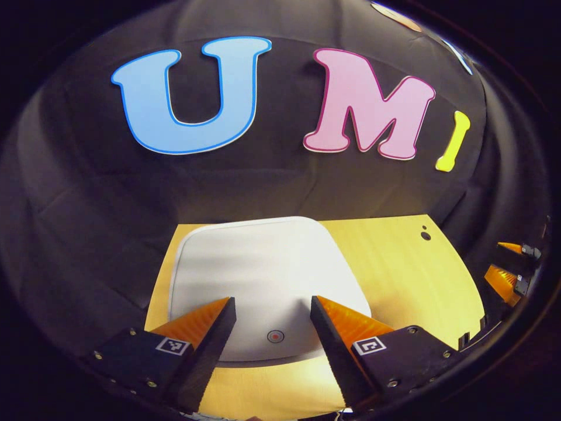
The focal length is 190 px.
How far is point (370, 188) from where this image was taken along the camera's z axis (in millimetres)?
553

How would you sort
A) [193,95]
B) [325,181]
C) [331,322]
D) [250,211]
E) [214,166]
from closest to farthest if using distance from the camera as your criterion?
[331,322], [193,95], [214,166], [325,181], [250,211]

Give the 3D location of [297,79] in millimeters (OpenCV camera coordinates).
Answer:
(40, -305, 296)

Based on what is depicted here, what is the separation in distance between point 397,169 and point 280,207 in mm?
403

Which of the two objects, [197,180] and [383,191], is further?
[383,191]

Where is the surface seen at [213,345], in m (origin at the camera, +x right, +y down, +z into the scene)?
(-0.037, 0.088, 0.076)

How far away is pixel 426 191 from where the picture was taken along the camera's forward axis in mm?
579

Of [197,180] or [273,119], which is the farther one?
[197,180]

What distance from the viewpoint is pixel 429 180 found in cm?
53.2

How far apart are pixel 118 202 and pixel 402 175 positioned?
0.929 metres

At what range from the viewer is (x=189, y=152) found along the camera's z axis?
0.380m

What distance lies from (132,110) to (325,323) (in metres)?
0.505

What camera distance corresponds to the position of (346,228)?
2.170ft

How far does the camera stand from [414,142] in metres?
0.412

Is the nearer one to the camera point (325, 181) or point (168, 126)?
point (168, 126)

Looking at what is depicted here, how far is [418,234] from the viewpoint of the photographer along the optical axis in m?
0.638

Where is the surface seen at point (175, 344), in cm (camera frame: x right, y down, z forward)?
(-4.9, 7.3, 5.7)

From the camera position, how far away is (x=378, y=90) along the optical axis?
0.307 m

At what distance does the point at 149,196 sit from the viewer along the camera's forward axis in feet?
1.487

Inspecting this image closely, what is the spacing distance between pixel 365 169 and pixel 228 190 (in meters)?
0.396

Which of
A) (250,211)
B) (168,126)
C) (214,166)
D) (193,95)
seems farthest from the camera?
(250,211)

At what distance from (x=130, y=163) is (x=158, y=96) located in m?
0.219

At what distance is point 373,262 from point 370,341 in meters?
0.559
